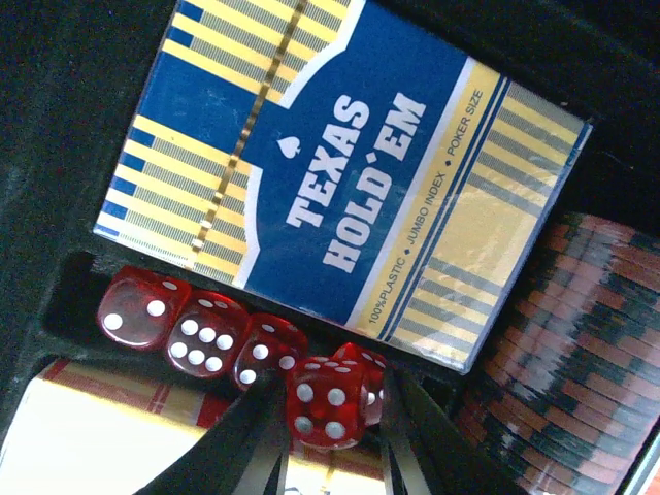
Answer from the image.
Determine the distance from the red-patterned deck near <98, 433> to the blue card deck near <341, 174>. 8 centimetres
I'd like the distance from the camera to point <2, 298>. 10 centimetres
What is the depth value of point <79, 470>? 9 centimetres
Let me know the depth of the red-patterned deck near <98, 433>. 9 centimetres
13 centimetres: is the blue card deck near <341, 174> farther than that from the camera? No
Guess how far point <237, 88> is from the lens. 8 centimetres
